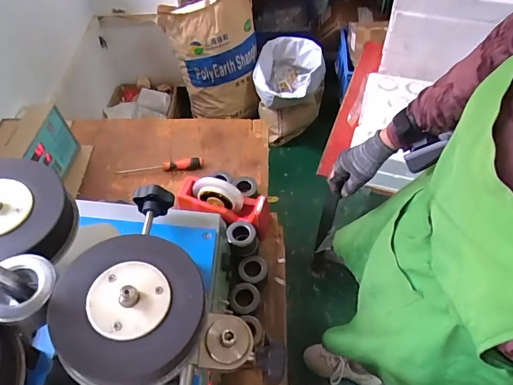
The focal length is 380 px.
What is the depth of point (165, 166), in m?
0.953
